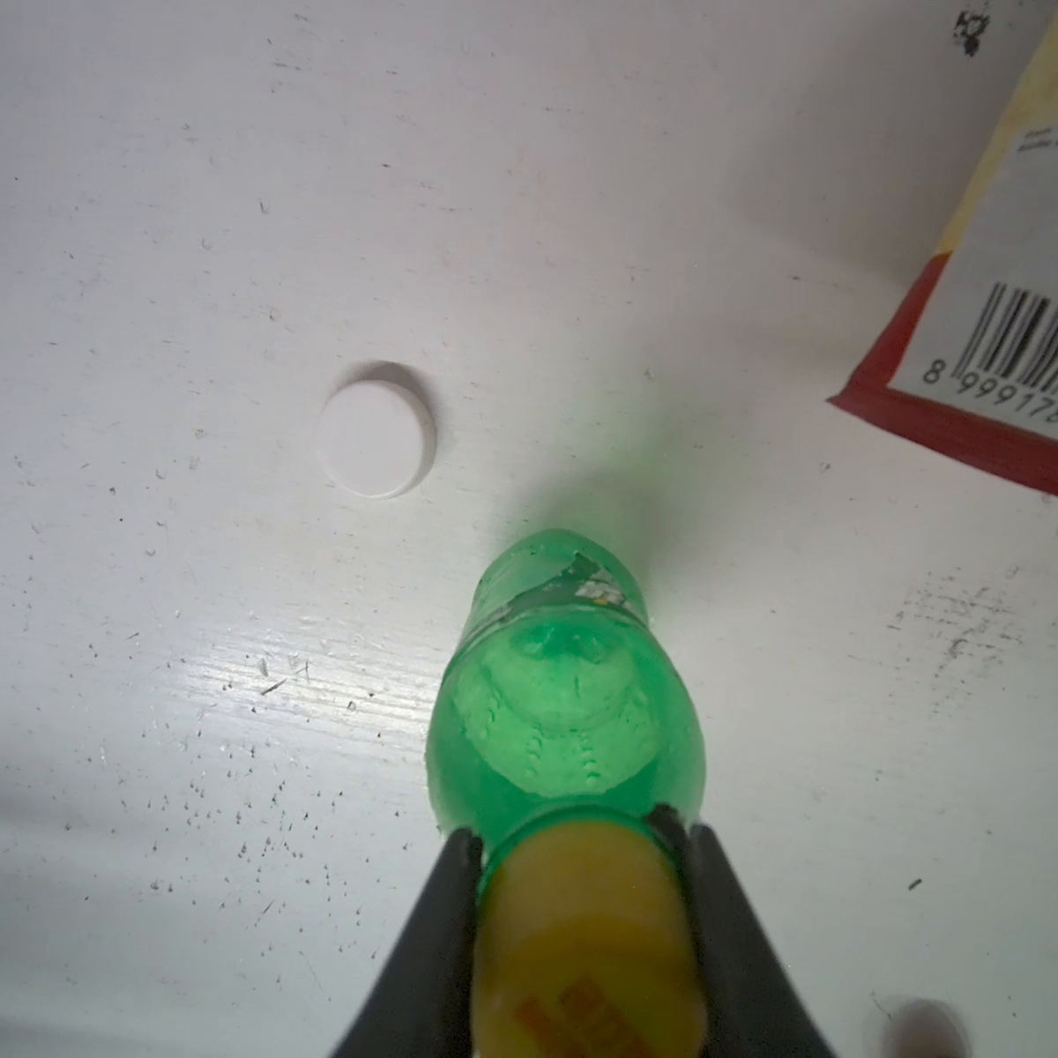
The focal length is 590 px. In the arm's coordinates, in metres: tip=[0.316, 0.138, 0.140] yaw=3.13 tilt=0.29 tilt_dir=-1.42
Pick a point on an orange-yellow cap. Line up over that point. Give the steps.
Orange-yellow cap: at (588, 986)
Spot straight below the gripper: (584, 860)
Error right in the image ≈ 0.002 m
Error up in the image ≈ 0.006 m (as if seen from straight overhead; perspective puts the point's pixel below the landing spot)
Image right, in the arm's axes = (cos(yaw), sin(yaw)) = (cos(3.13), sin(3.13)) = (-1.000, 0.012)
Image up, in the arm's axes = (-sin(yaw), cos(yaw)) = (-0.012, -1.000)
Move = error right × image right + error up × image up = 0.002 × (-1.000, 0.012) + 0.006 × (-0.012, -1.000) = (-0.002, -0.006) m
Target = tip + move = (0.316, 0.138) + (-0.002, -0.006) = (0.314, 0.132) m
Distance to move = √((-0.002)² + (-0.006)²) = 0.006 m
Lined up before the move (within 0.02 m)? 0.006 < 0.02, so yes
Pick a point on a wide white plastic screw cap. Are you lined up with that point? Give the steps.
Wide white plastic screw cap: at (376, 420)
Spot straight below the gripper: (584, 860)
Error right in the image ≈ -0.080 m
Error up in the image ≈ 0.062 m
Image right, in the arm's axes = (cos(yaw), sin(yaw)) = (cos(3.13), sin(3.13)) = (-1.000, 0.012)
Image up, in the arm's axes = (-sin(yaw), cos(yaw)) = (-0.012, -1.000)
Move = error right × image right + error up × image up = -0.080 × (-1.000, 0.012) + 0.062 × (-0.012, -1.000) = (0.079, -0.063) m
Target = tip + move = (0.316, 0.138) + (0.079, -0.063) = (0.395, 0.075) m
Distance to move = √(0.079² + (-0.063)²) = 0.101 m
Lined up (within 0.02 m)? 0.101 ≥ 0.02, so no
